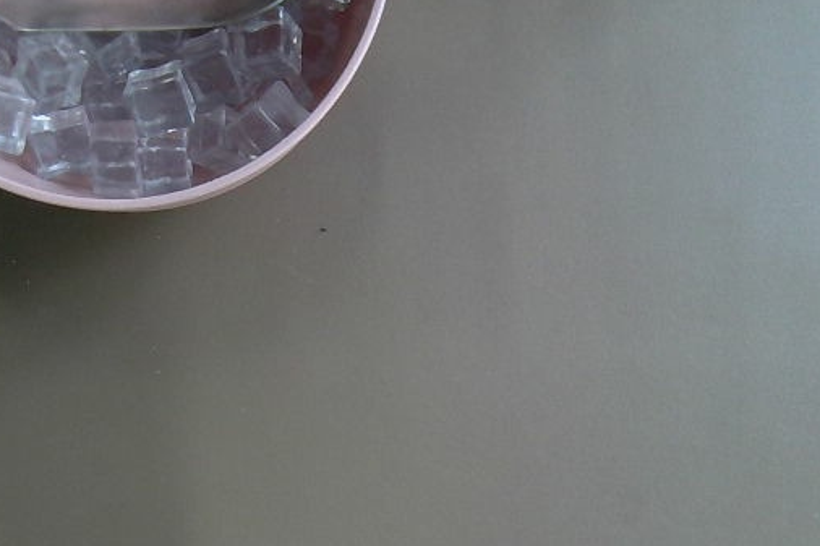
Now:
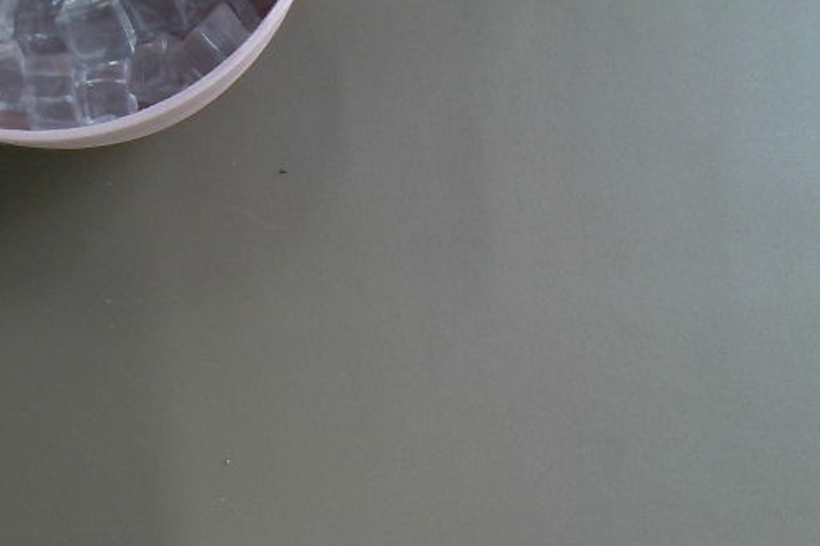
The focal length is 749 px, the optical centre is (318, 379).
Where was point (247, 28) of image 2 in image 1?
[304, 107]
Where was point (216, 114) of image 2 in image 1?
[261, 174]
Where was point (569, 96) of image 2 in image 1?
[596, 165]
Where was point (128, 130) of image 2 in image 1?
[191, 198]
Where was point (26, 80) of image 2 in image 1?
[91, 144]
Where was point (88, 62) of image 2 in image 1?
[149, 129]
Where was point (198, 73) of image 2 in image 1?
[254, 145]
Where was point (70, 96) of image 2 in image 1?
[132, 161]
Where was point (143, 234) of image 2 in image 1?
[189, 285]
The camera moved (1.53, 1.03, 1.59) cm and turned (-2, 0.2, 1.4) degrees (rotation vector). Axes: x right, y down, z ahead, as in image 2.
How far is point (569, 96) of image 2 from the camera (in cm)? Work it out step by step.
Match in image 1: (596, 165)
Lens distortion: small
With the camera's turn undone = (596, 165) rotated by (2, -0.2, -1.4) degrees = (590, 130)
Parallax in y = 130 - 96 = 34 px
Pixels from centre = 130 - 379 = -249 px
Depth = (focal length * move down - pixels from centre * move ahead) / parallax = (749 * 1.03 - (-249) * 1.59) / 34 = (771.47 - (-395.91)) / 34 = 1167.38 / 34 = 34.3 cm
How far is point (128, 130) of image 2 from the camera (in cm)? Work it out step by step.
Match in image 1: (191, 198)
Lens distortion: small
With the camera's turn undone = (191, 198) rotated by (2, -0.2, -1.4) degrees = (182, 173)
Parallax in x = 182 - 128 = 54 px
Pixels from centre = 182 - 318 = -136 px
Depth = (focal length * move right - pixels from centre * move ahead) / parallax = (749 * 1.53 - (-136) * 1.59) / 54 = (1145.97 - (-216.24)) / 54 = 1362.21 / 54 = 25.2 cm
